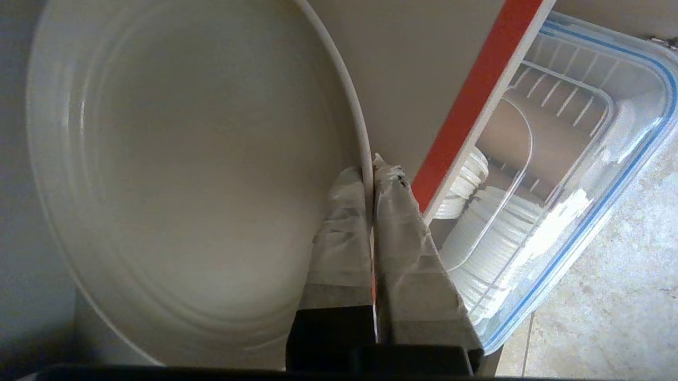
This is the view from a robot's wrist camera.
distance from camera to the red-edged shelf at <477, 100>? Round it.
10cm
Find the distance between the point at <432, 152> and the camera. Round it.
11cm
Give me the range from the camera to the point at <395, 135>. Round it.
12cm
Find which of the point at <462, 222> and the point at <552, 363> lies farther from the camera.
the point at <552, 363>
